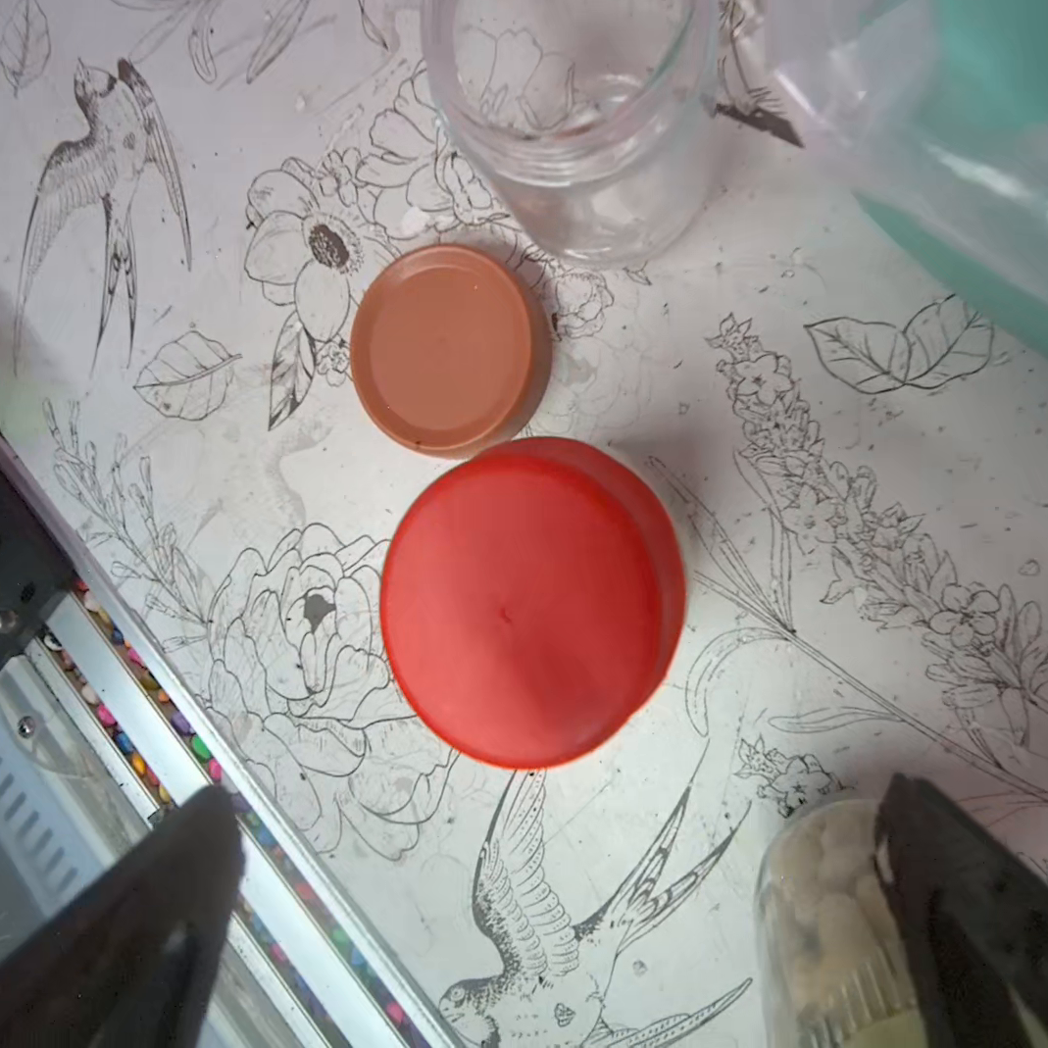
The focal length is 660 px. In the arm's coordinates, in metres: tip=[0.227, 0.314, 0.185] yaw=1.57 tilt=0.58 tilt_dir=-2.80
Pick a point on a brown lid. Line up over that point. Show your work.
Brown lid: at (448, 323)
Spot straight below the gripper: (609, 726)
Error right in the picture ~ -0.082 m
Error up in the picture ~ 0.112 m
Picture right, in the arm's axes = (cos(yaw), sin(yaw)) = (cos(1.57), sin(1.57)) = (0.001, 1.000)
Picture up, in the arm's axes = (-sin(yaw), cos(yaw)) = (-1.000, 0.001)
Move = error right * picture right + error up * picture up = -0.082 * (0.001, 1.000) + 0.112 * (-1.000, 0.001) = (-0.112, -0.082) m
Goal = tip + move = (0.227, 0.314) + (-0.112, -0.082) = (0.115, 0.232) m
Length of the move = sqrt((-0.112)**2 + (-0.082)**2) = 0.139 m
Lined up to begin with (within 0.02 m)? 0.139 >= 0.02, so no
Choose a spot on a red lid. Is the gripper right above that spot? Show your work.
Red lid: at (532, 584)
Spot straight below the gripper: (609, 726)
Error right in the picture ~ -0.016 m
Error up in the picture ~ 0.027 m
Picture right, in the arm's axes = (cos(yaw), sin(yaw)) = (cos(1.57), sin(1.57)) = (0.001, 1.000)
Picture up, in the arm's axes = (-sin(yaw), cos(yaw)) = (-1.000, 0.001)
Move = error right * picture right + error up * picture up = -0.016 * (0.001, 1.000) + 0.027 * (-1.000, 0.001) = (-0.027, -0.016) m
Goal = tip + move = (0.227, 0.314) + (-0.027, -0.016) = (0.200, 0.298) m
Length of the move = sqrt((-0.027)**2 + (-0.016)**2) = 0.031 m
Lined up (within 0.02 m)? 0.031 >= 0.02, so no
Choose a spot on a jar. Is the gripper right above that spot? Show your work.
Jar: at (572, 4)
Spot straight below the gripper: (609, 726)
Error right in the picture ~ -0.015 m
Error up in the picture ~ 0.175 m
Picture right, in the arm's axes = (cos(yaw), sin(yaw)) = (cos(1.57), sin(1.57)) = (0.001, 1.000)
Picture up, in the arm's axes = (-sin(yaw), cos(yaw)) = (-1.000, 0.001)
Move = error right * picture right + error up * picture up = -0.015 * (0.001, 1.000) + 0.175 * (-1.000, 0.001) = (-0.175, -0.015) m
Goal = tip + move = (0.227, 0.314) + (-0.175, -0.015) = (0.052, 0.299) m
Length of the move = sqrt((-0.175)**2 + (-0.015)**2) = 0.176 m
Lined up (within 0.02 m)? 0.176 >= 0.02, so no
